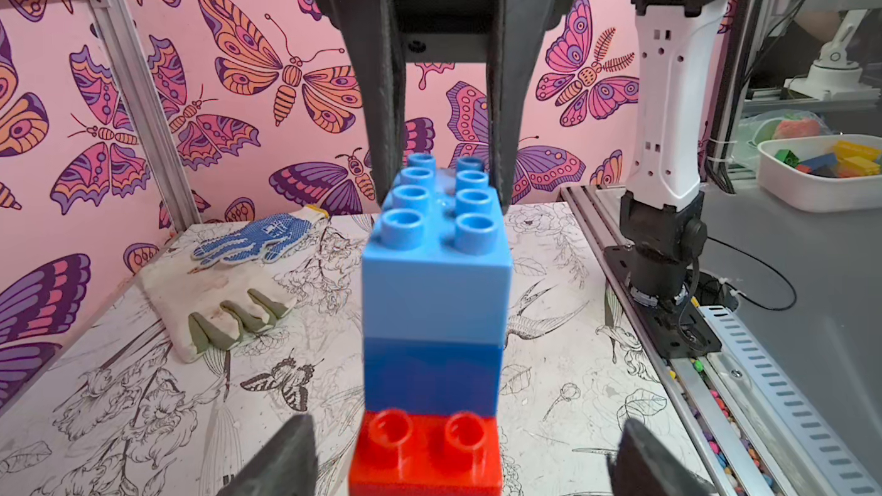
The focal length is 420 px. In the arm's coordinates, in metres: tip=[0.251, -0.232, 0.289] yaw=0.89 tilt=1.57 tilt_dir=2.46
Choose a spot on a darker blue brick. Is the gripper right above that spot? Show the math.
Darker blue brick: at (431, 377)
Spot straight below the gripper: (468, 439)
Gap right in the image ≈ -0.007 m
Gap up in the image ≈ 0.004 m
Image right, in the arm's axes = (cos(yaw), sin(yaw)) = (cos(0.89), sin(0.89)) = (0.629, 0.777)
Image up, in the arm's axes = (-sin(yaw), cos(yaw)) = (-0.777, 0.629)
Move = gap right × image right + gap up × image up = -0.007 × (0.629, 0.777) + 0.004 × (-0.777, 0.629) = (-0.008, -0.003) m
New position = tip + move = (0.251, -0.232) + (-0.008, -0.003) = (0.243, -0.235) m
Distance to move = √((-0.008)² + (-0.003)²) = 0.009 m
Lined up (within 0.02 m)? 0.009 < 0.02, so yes
